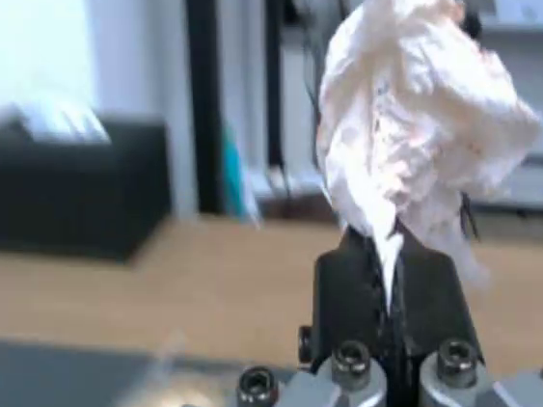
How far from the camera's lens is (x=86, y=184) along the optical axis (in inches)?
20.47

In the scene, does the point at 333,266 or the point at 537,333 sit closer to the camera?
the point at 333,266

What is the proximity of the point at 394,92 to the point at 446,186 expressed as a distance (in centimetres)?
2.8

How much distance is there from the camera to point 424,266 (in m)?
0.119

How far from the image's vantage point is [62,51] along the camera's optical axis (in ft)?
2.065

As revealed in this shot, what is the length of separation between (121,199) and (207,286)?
0.407ft

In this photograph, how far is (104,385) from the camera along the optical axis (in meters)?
0.367

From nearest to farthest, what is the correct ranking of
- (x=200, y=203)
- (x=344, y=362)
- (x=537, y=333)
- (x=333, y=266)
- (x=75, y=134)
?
1. (x=344, y=362)
2. (x=333, y=266)
3. (x=537, y=333)
4. (x=75, y=134)
5. (x=200, y=203)

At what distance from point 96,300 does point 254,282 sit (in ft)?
0.485

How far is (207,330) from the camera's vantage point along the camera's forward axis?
0.421 metres

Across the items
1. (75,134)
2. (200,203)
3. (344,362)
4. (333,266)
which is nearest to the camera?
(344,362)

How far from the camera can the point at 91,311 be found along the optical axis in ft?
1.471

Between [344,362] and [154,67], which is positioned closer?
[344,362]

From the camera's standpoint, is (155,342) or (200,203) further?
(200,203)

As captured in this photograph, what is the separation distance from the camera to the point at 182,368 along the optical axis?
14.95 inches

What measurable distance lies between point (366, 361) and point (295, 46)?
1654 millimetres

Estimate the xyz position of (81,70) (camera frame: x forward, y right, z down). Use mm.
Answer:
(633, -236, -124)

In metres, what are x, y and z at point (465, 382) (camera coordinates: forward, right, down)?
(0.090, 0.040, 0.027)

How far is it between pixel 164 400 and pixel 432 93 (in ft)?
0.942

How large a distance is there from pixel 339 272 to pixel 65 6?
59.0cm

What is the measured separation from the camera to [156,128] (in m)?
0.597

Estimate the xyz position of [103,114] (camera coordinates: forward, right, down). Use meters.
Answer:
(0.662, -0.219, -0.088)

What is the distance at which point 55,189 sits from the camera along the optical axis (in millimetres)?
528
